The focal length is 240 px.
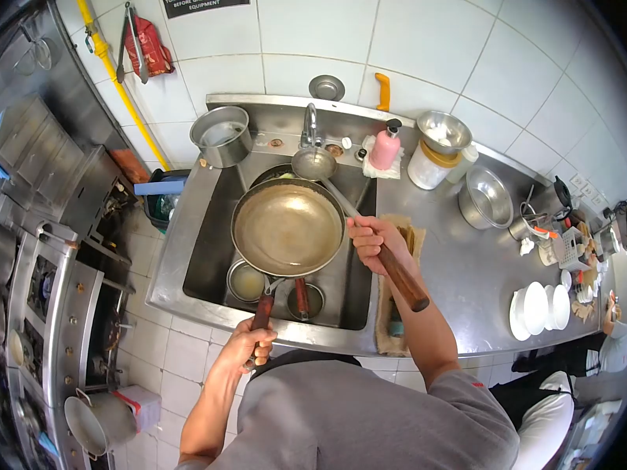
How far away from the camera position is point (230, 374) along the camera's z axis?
1.138 ft

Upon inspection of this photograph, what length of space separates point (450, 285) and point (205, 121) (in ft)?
3.094

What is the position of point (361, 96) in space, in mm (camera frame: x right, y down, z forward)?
(152, -422, 639)

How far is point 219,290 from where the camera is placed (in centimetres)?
88.4

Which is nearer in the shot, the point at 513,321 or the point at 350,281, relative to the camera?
the point at 513,321

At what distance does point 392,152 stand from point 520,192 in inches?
27.31

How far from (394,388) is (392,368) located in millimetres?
1278

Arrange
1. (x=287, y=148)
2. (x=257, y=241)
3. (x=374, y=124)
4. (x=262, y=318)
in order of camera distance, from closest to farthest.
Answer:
(x=262, y=318), (x=257, y=241), (x=374, y=124), (x=287, y=148)

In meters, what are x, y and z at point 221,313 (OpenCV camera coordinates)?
(-0.232, 0.202, 0.561)

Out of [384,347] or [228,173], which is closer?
[384,347]

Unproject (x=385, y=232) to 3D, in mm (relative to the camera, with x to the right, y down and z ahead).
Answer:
(120, -4, 389)

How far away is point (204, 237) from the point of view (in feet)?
2.278

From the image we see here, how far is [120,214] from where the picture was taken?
4.719ft

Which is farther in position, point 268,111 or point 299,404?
point 268,111

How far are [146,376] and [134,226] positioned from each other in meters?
1.108

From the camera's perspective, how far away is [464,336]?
57.3 cm

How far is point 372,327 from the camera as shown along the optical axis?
23.04 inches

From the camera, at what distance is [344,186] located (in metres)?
0.948

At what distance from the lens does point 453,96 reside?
0.546 m

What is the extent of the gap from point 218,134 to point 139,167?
826mm

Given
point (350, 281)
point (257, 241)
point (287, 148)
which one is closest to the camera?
point (257, 241)

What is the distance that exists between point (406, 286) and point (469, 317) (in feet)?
1.607

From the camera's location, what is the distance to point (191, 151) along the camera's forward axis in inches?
45.34
